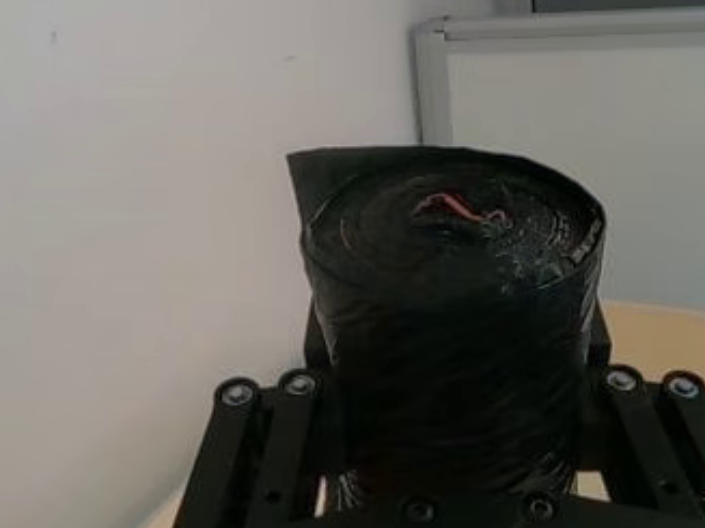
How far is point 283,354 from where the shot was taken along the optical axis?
2.193ft

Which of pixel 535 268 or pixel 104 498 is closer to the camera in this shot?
pixel 535 268

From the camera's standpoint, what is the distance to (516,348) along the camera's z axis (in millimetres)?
133

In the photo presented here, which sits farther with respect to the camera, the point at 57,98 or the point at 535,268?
the point at 57,98

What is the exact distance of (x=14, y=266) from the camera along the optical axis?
1.455ft

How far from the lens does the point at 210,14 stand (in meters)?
0.557

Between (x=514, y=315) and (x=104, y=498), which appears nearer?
(x=514, y=315)

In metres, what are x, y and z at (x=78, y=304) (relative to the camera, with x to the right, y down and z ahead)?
(-0.148, 0.022, 0.482)

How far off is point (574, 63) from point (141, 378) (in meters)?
0.470

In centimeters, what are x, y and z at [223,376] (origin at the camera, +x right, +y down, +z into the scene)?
(-8.7, 7.7, 60.1)

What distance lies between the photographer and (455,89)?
2.686 feet

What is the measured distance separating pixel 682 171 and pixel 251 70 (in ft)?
1.313

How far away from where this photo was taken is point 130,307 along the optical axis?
517 millimetres

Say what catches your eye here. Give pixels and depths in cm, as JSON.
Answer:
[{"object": "bag", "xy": [449, 296], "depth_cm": 13.1}]

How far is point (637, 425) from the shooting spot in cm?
14.0

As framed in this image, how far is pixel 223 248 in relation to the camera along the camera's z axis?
58.9 cm

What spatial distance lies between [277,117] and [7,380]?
275mm

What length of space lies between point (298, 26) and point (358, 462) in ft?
1.783
